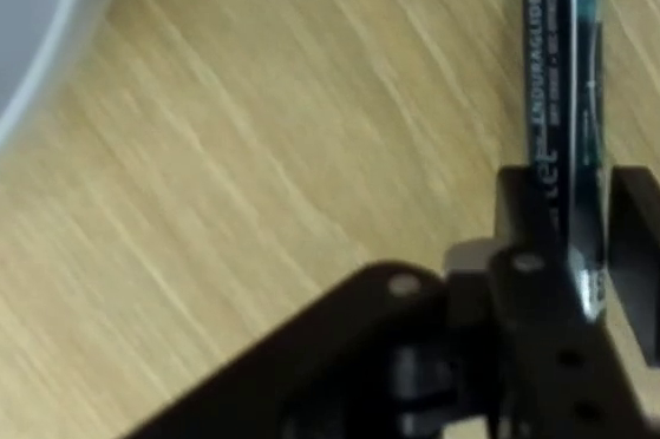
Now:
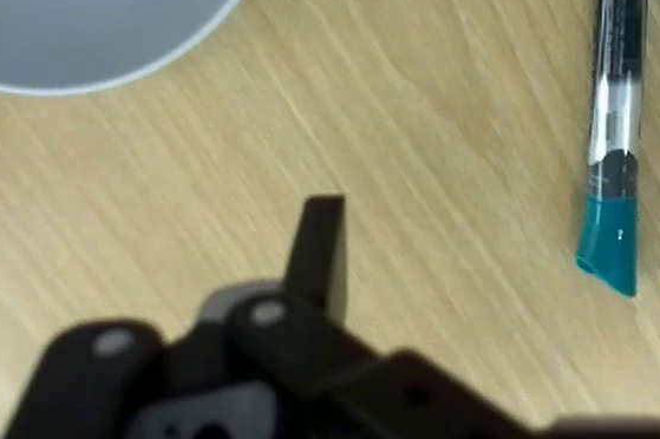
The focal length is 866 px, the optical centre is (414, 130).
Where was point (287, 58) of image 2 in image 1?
[142, 201]
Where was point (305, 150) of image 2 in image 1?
[179, 338]
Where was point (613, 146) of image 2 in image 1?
hidden
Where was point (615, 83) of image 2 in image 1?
hidden
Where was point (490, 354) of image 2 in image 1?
out of view
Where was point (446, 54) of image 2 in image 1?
[388, 175]
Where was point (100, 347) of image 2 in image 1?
on the gripper
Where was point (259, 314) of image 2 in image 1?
on the gripper
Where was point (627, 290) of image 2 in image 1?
out of view
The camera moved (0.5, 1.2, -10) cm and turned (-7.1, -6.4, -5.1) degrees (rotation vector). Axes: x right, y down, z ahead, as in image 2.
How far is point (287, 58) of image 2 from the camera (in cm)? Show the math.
In image 1: (142, 201)
Lens distortion: small
With the camera's turn undone = (142, 201) rotated by (7.1, 6.4, 5.1) degrees = (245, 74)
Parallax in x = 245 - 287 = -42 px
Pixels from centre = 245 - 414 = -169 px
Depth = (focal length × move right - pixels from centre × move ahead) / parallax = (866 × 0.5 - (-169) × (-10)) / (-42) = (433 - 1690) / (-42) = -1257 / (-42) = 29.9 cm
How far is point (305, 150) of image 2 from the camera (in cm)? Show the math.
In image 1: (179, 338)
Lens distortion: small
With the camera's turn undone = (179, 338) rotated by (7.1, 6.4, 5.1) degrees = (272, 207)
Parallax in y = 207 - 150 = 57 px
Pixels from centre = 207 - 130 = 77 px
Depth = (focal length × move down - pixels from centre × move ahead) / parallax = (866 × 1.2 - 77 × (-10)) / 57 = (1039.2 - (-770)) / 57 = 1809.2 / 57 = 31.7 cm
